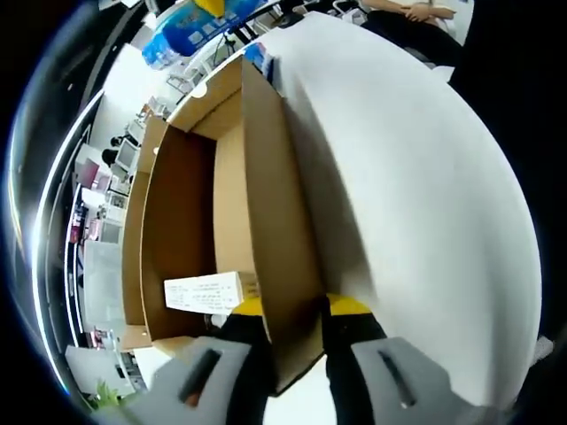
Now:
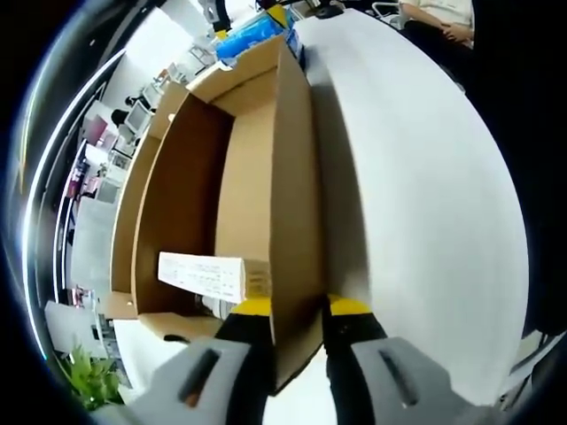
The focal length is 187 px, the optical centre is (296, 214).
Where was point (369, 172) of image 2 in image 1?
[351, 170]
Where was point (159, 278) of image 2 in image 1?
[168, 305]
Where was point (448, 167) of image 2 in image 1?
[430, 148]
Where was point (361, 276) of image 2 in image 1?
[359, 276]
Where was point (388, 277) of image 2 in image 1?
[387, 271]
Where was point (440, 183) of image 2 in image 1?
[424, 166]
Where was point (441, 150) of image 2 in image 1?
[420, 133]
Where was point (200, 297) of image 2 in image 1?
[209, 317]
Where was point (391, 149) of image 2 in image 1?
[369, 143]
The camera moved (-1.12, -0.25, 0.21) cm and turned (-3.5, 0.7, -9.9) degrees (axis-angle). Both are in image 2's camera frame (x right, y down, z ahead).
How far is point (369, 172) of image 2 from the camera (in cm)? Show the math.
In image 1: (351, 170)
Lens distortion: too large to triangulate
Estimated depth ≈ 15.4 cm
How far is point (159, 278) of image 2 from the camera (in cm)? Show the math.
In image 1: (168, 305)
Lens distortion: too large to triangulate
Estimated depth ≈ 13.6 cm
